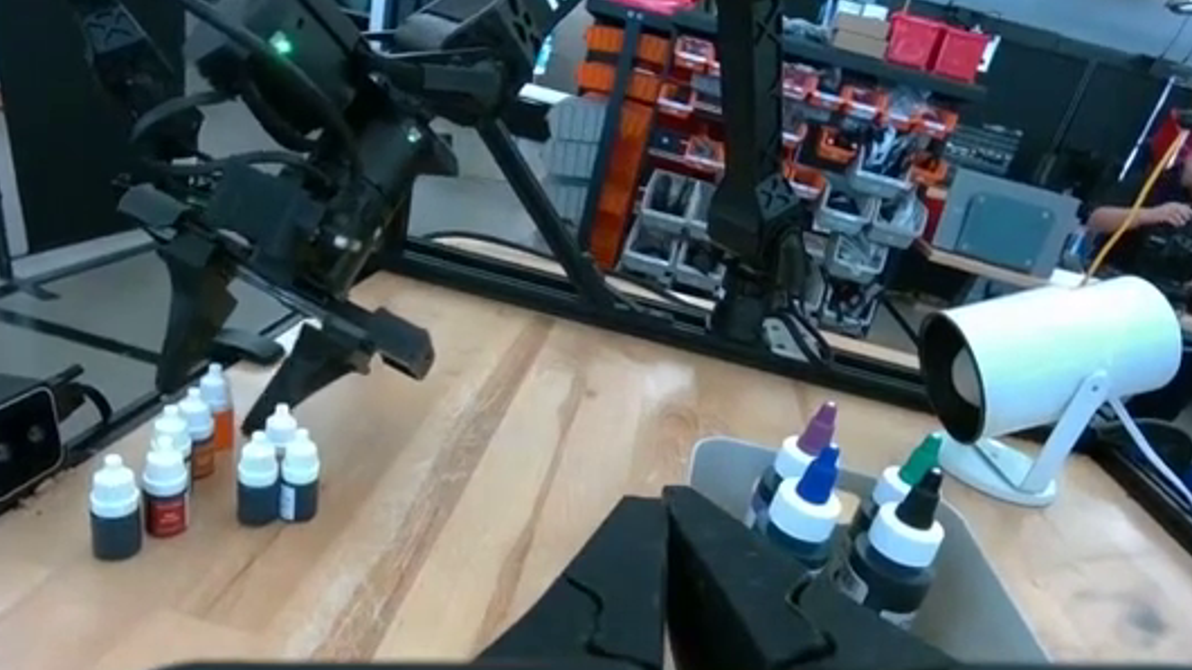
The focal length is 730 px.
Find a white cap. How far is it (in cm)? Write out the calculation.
Position in the image: (115, 498)
Edge pixels: (114, 455), (114, 518)
Apparent span = 518 - 455 = 63 px
Physical span ≈ 2.7 cm
Depth = focal length * physical span / apparent span = 730 * 2.7 / 63 = 31.3 cm
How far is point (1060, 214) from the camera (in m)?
2.024
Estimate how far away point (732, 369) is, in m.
0.691
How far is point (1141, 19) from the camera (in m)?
3.913
